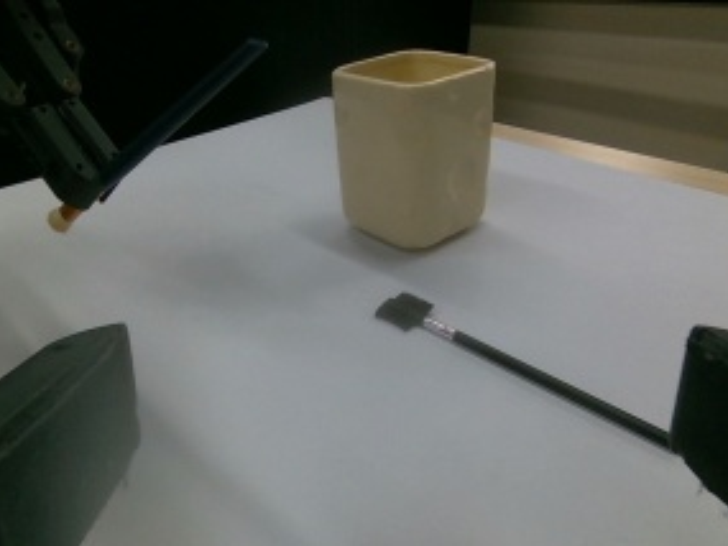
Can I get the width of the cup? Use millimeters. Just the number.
97
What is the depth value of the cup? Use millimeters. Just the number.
323
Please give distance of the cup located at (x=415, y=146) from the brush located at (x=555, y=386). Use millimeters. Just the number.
158
